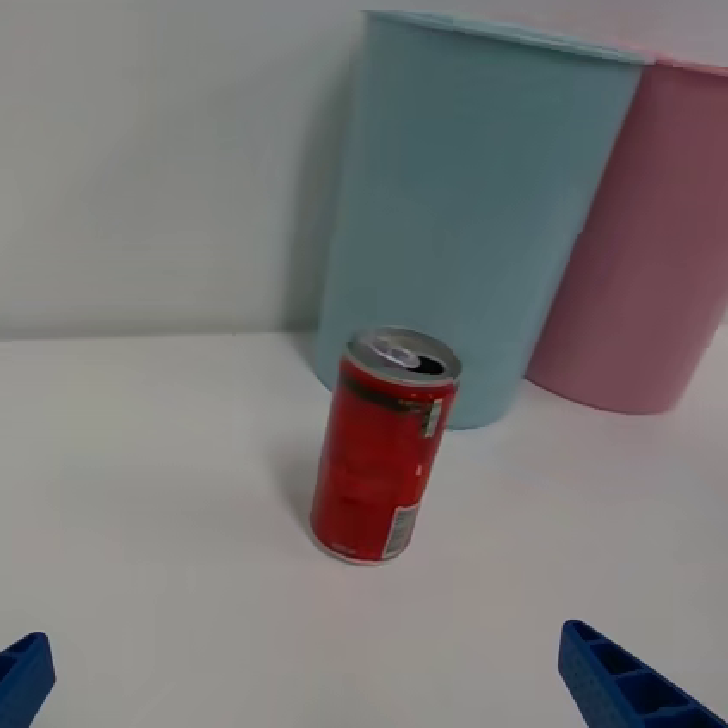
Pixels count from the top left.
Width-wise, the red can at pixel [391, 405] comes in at 4.9 cm.
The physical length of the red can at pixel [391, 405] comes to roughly 11.0 cm.
